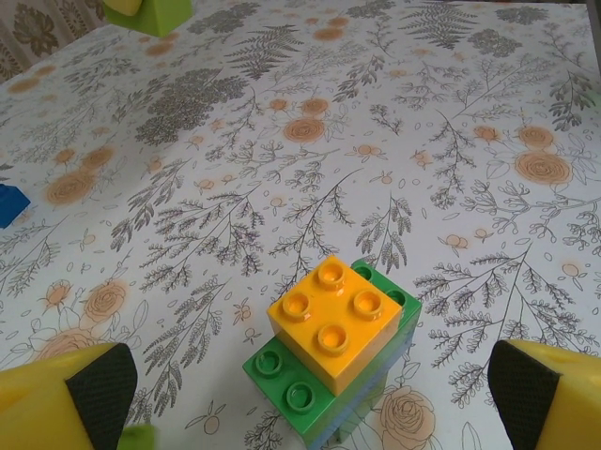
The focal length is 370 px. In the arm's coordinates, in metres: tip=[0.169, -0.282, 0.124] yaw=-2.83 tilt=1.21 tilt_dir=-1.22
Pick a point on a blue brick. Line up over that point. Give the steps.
Blue brick: pixel (10, 205)
Going straight down, the gripper lands at: (320, 395)
Gap right in the image ≈ -0.260 m
Gap up in the image ≈ 0.181 m
Image right, in the arm's axes = (cos(yaw), sin(yaw)) = (cos(-2.83), sin(-2.83)) = (-0.952, -0.307)
Image up, in the arm's axes = (-sin(yaw), cos(yaw)) = (0.307, -0.952)
Move = gap right · image right + gap up · image up = -0.260 · (-0.952, -0.307) + 0.181 · (0.307, -0.952) = (0.303, -0.092) m
Goal = tip + move = (0.169, -0.282) + (0.303, -0.092) = (0.472, -0.374) m
Length of the move = √(0.303² + (-0.092)²) = 0.317 m
Already lined up (within 0.02 m)? 0.317 ≥ 0.02, so no
